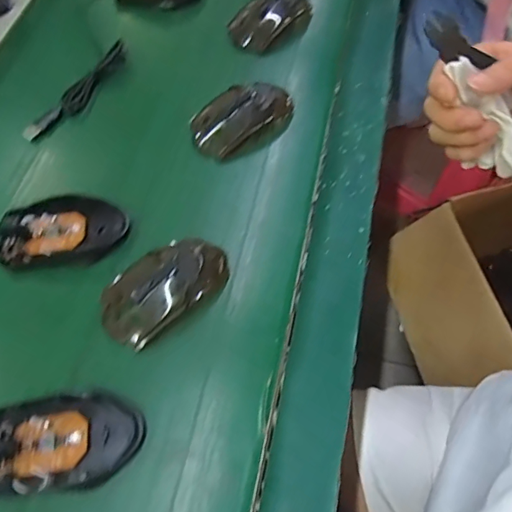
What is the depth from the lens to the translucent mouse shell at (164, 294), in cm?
36.2
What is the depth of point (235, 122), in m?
0.437
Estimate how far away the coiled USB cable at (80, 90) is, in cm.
48.3
